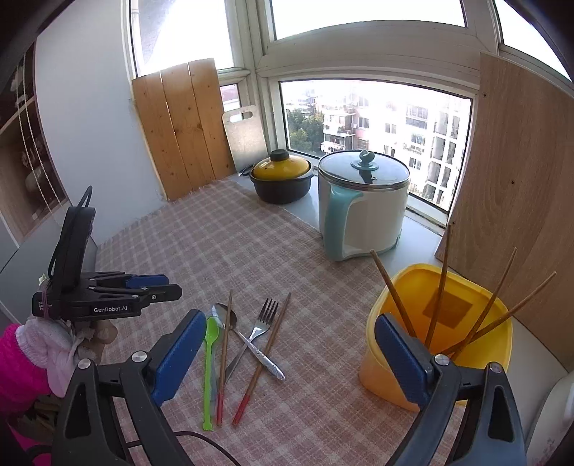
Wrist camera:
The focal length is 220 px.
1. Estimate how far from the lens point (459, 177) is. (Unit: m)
0.363
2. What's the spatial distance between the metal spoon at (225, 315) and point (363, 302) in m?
0.218
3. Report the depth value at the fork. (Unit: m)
0.327
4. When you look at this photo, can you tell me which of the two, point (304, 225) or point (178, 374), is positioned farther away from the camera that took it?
point (304, 225)
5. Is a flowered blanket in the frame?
no
